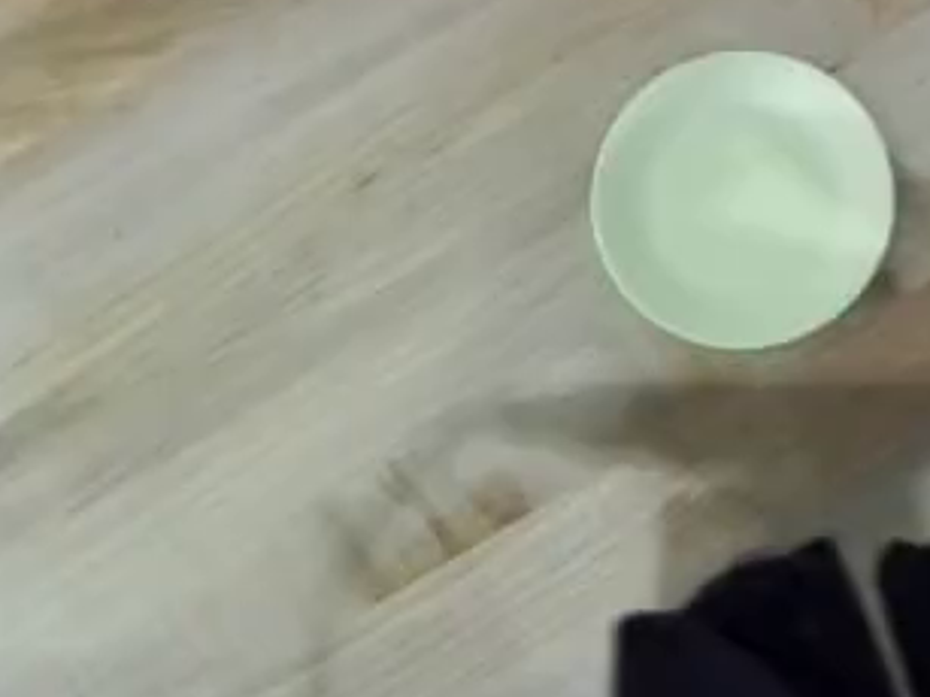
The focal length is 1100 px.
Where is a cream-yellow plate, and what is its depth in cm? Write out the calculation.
Position in the image: (743, 186)
Opposite edges: (592, 201), (892, 201)
Size in the image = 892 - 592 = 300 px
True size ≈ 11.4 cm
Distance from the camera = focal length * true size / size in the image = 1100 * 11.4 / 300 = 41.8 cm
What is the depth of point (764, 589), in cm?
17.6
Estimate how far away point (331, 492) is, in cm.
43.2
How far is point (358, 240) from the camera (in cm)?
43.4
